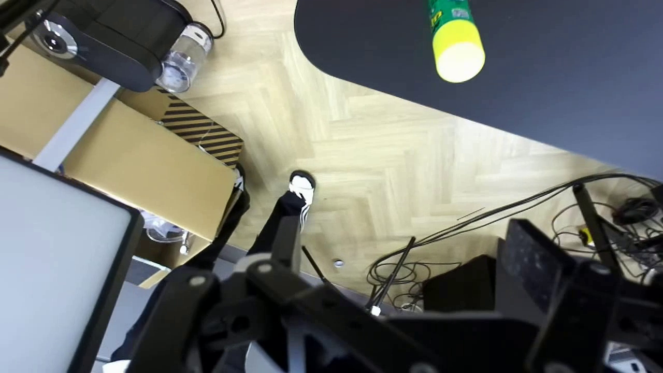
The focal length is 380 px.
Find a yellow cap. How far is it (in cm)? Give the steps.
Location: (457, 49)
Endpoints: (434, 55), (481, 46)
Apparent span = √((481 − 434)² + (55 − 46)²) = 48 px
Real span ≈ 2.9 cm
Distance = focal length × real span ÷ apparent span = 380 × 2.9 ÷ 48 = 23.0 cm
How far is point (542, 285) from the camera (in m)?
0.132
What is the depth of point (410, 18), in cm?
34.0
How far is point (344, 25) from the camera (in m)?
0.351
